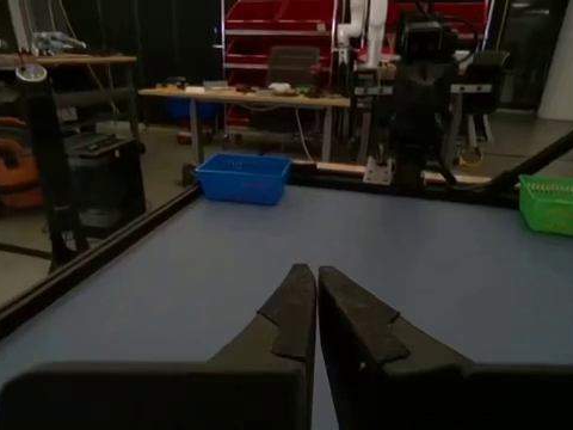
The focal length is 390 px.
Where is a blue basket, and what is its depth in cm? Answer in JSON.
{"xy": [240, 178], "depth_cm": 63.4}
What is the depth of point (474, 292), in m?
0.43
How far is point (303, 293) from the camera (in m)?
0.09
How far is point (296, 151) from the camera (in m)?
3.37
